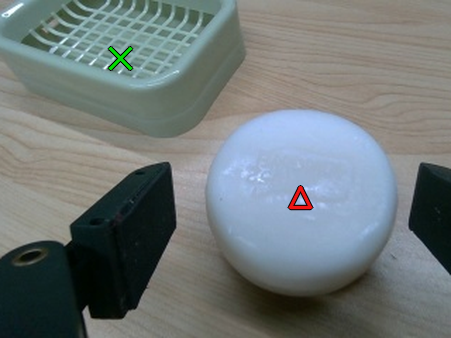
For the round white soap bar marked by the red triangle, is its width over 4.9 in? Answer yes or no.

no

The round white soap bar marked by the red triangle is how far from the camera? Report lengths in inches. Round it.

4 in

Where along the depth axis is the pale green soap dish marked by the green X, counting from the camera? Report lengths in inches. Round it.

7 in

